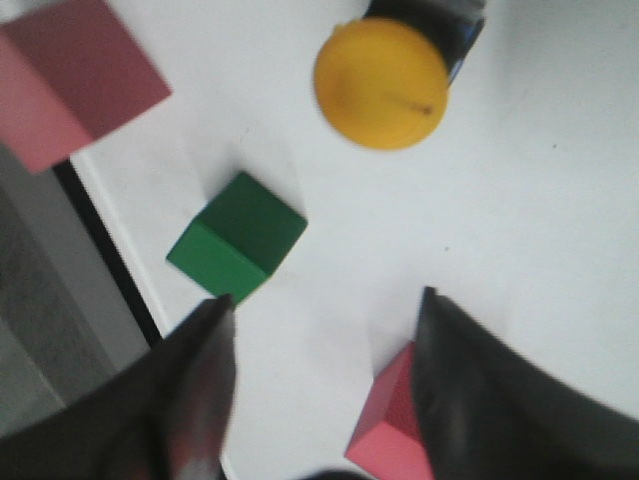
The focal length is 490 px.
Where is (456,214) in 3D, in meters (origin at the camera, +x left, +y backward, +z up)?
(-0.065, -0.234, 0.002)

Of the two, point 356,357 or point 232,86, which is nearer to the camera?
point 232,86

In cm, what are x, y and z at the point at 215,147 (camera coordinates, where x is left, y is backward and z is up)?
(5.9, -27.4, 3.9)

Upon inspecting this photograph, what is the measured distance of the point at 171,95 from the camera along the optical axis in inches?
10.31

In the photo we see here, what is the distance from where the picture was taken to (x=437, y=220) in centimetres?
24.0

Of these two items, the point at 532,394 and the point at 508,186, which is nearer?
the point at 532,394

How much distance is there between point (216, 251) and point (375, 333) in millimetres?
123

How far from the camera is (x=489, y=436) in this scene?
0.080 m

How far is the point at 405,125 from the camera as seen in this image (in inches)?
5.22

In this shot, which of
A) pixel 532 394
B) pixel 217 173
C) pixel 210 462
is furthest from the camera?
pixel 217 173

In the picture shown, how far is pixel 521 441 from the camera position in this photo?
70 millimetres

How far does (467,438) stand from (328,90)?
9.2 centimetres

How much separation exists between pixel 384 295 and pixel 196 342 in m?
0.206

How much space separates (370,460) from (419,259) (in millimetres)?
124

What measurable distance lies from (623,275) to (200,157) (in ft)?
0.724

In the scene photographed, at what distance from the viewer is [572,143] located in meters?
0.191

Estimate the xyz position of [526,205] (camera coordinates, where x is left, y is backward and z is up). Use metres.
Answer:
(-0.090, -0.215, 0.005)

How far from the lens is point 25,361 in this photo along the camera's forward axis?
0.327 metres

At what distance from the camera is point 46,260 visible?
32.1 cm

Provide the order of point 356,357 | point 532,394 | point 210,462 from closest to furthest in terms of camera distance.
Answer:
point 532,394 → point 210,462 → point 356,357

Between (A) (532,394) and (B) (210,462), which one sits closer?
(A) (532,394)

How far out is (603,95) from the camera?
17.7 centimetres

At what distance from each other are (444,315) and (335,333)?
23.0cm
